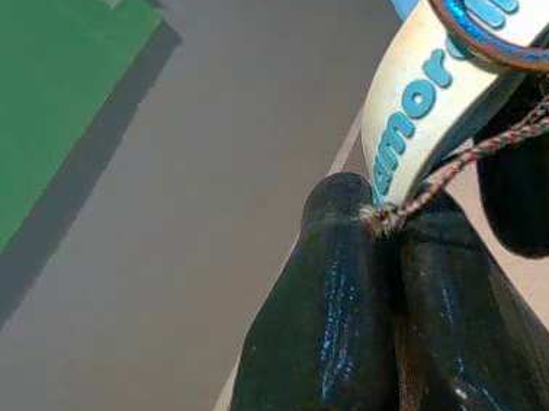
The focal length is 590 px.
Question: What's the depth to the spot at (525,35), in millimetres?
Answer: The spot at (525,35) sits about 74 millimetres away.

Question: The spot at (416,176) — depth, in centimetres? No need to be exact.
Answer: Depth: 8 centimetres.

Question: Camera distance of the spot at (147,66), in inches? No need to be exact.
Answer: The spot at (147,66) sits about 30 inches away.

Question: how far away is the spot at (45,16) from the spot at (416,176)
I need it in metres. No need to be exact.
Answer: ~0.66 metres

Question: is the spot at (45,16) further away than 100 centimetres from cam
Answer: no

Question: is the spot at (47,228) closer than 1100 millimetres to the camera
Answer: yes

